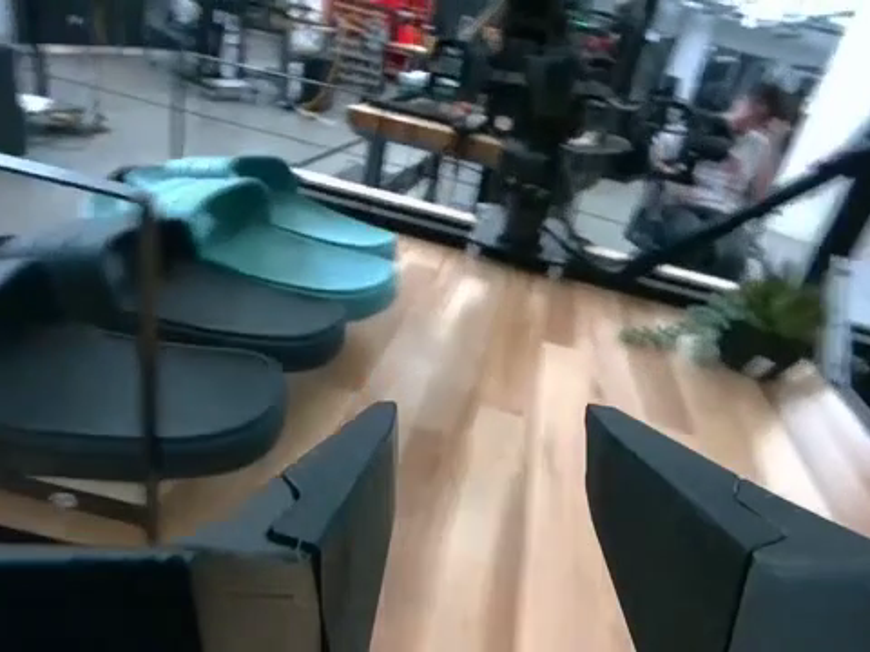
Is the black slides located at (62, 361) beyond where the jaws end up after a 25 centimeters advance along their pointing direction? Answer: no
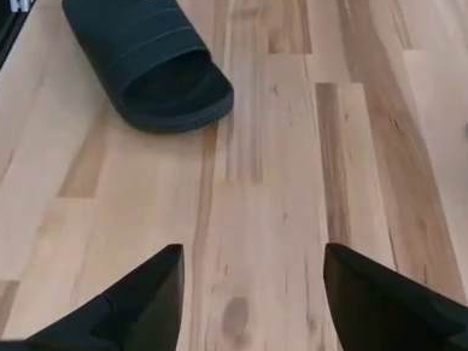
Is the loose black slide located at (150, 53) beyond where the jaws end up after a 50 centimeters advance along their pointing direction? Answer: no
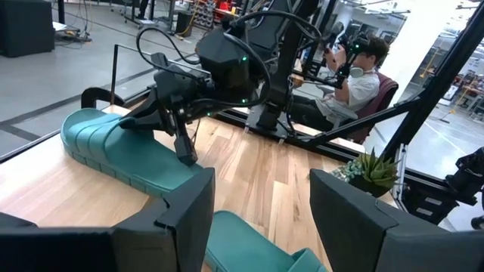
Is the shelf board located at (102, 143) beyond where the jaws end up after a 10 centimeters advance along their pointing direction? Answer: yes
